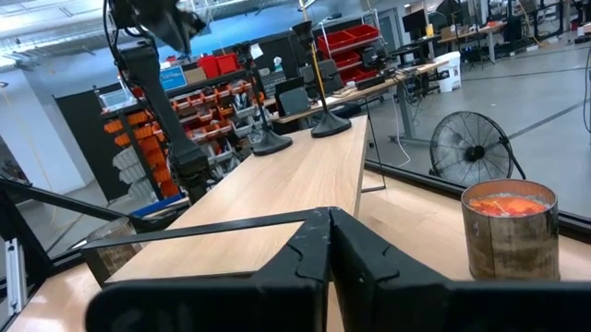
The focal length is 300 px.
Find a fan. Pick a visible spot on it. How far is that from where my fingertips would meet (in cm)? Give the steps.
Where the fingertips would meet: at (326, 220), depth: about 10.9 cm
Fan: at (473, 158), depth: about 176.5 cm
Forward = object depth - fingertip depth = 176.5 - 10.9 = 165.6 cm
Right of the fingertips: about 103.1 cm
Down from the fingertips: about -8.5 cm
Distance = sqrt(forward^2 + right^2 + down^2) = sqrt(165.6^2 + 103.1^2 + (-8.5)^2) = 195.3 cm
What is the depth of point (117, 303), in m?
0.035
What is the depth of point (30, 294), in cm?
62.5
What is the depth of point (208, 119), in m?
2.599
